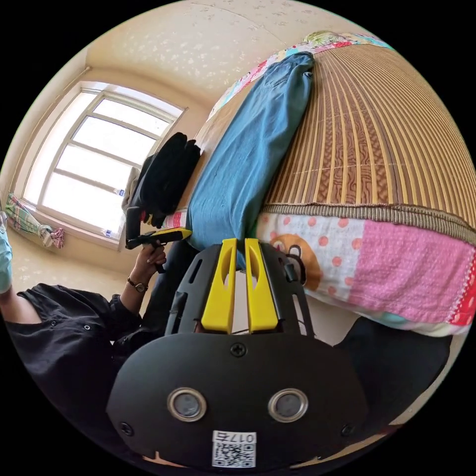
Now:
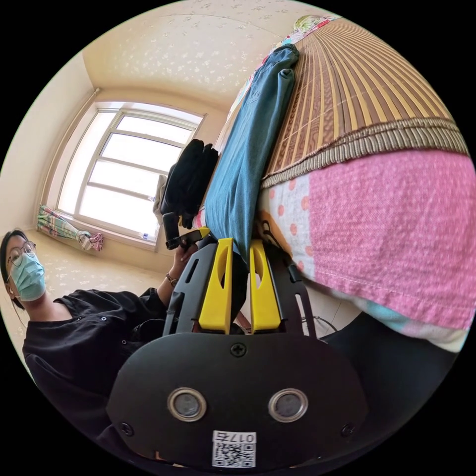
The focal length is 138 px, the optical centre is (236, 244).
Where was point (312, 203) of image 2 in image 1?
[364, 245]
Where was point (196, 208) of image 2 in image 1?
[171, 207]
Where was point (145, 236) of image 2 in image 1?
[108, 233]
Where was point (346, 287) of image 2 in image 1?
[375, 306]
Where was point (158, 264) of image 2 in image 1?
[121, 264]
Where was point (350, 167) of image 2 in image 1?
[399, 229]
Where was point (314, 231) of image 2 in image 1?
[361, 267]
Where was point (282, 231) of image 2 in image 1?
[320, 259]
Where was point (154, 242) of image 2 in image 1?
[118, 240]
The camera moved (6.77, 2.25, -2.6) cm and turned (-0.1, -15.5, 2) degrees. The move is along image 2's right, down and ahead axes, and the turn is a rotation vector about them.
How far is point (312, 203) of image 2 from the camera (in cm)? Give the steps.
Match in image 1: (364, 245)
Lens distortion: too large to triangulate
Depth by eye ≈ 7.7 cm
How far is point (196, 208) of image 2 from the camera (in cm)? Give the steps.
Match in image 1: (171, 207)
Lens distortion: too large to triangulate
Depth by eye ≈ 64.7 cm
